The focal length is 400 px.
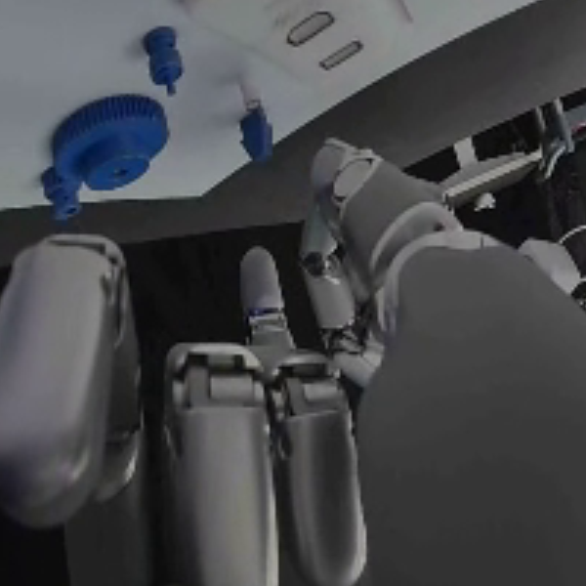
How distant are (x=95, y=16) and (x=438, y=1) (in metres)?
0.165

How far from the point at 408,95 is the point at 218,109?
18.6 centimetres

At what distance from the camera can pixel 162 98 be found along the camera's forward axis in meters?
0.191

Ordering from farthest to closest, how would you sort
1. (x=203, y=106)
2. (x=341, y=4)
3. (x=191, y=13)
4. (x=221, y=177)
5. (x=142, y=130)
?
(x=221, y=177) > (x=203, y=106) > (x=142, y=130) > (x=341, y=4) > (x=191, y=13)

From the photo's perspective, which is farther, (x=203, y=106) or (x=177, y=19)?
(x=203, y=106)

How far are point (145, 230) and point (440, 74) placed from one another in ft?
1.017

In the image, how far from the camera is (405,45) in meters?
0.223

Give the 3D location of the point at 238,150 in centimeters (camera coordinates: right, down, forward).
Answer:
(-4.3, -8.8, 30.2)

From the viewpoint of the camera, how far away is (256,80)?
212mm

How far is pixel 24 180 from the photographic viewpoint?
0.630 feet

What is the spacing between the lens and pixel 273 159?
367 mm

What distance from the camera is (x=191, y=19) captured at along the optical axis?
146 mm

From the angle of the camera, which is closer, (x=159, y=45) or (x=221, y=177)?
(x=159, y=45)

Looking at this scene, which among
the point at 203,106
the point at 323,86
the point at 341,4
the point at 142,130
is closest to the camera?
the point at 341,4

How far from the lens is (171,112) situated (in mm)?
208

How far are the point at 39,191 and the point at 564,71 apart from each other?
0.526 metres

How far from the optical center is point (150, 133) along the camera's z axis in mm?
194

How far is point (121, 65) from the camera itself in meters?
0.153

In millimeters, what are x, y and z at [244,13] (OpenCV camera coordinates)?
(-22, -88, 142)

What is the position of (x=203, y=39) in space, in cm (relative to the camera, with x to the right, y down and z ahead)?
(-4.2, -8.9, 16.1)

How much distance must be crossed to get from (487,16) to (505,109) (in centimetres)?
31.2

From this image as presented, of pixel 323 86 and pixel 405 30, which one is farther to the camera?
pixel 323 86

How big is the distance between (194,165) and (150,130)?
0.101 m
